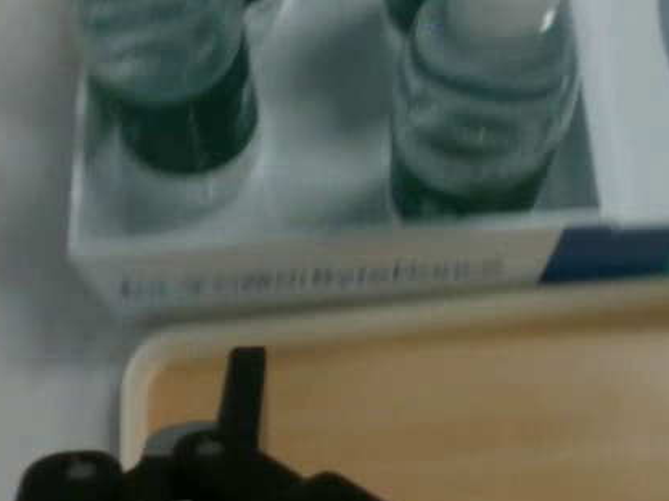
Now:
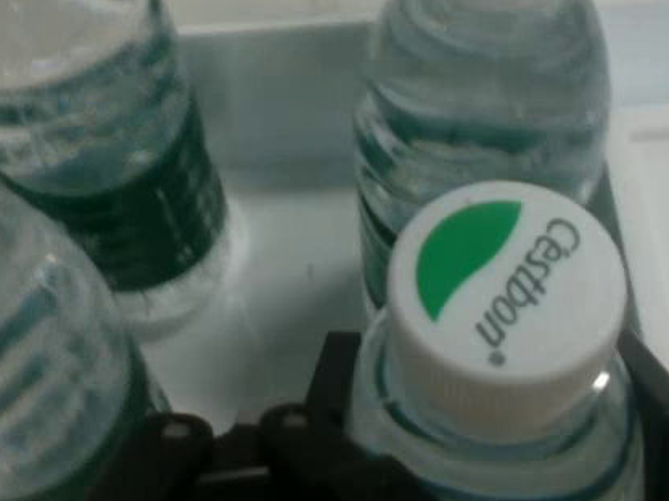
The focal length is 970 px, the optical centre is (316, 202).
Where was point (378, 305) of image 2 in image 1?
[396, 18]
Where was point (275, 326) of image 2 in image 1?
[318, 48]
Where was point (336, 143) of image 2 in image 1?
out of view
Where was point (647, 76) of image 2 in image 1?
out of view
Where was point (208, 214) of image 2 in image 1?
out of view
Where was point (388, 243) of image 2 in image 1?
out of view
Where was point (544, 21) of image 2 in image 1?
out of view
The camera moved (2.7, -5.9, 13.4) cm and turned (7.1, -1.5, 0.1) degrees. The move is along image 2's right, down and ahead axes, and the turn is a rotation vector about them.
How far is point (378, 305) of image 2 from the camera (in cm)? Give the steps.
In image 1: (396, 18)
Lens distortion: small
Corrected for the turn = (396, 18) rotated by (-7.1, 1.5, -0.1) degrees = (420, 140)
Shift in y = 140 − 305 = -165 px
Pixels from centre = 140 − 202 = -62 px
Depth = (focal length × move down − pixels from centre × move ahead) ÷ shift = (970 × (-5.9) − (-62) × 13.4) ÷ (-165) = (-5723 − (-830.8)) ÷ (-165) = -4892.2 ÷ (-165) = 29.6 cm
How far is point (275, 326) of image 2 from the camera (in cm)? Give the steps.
In image 1: (318, 48)
Lens distortion: small
Corrected for the turn = (318, 48) rotated by (-7.1, 1.5, -0.1) degrees = (343, 169)
Shift in y = 169 − 326 = -157 px
Pixels from centre = 169 − 202 = -33 px
Depth = (focal length × move down − pixels from centre × move ahead) ÷ shift = (970 × (-5.9) − (-33) × 13.4) ÷ (-157) = (-5723 − (-442.2)) ÷ (-157) = -5280.8 ÷ (-157) = 33.6 cm
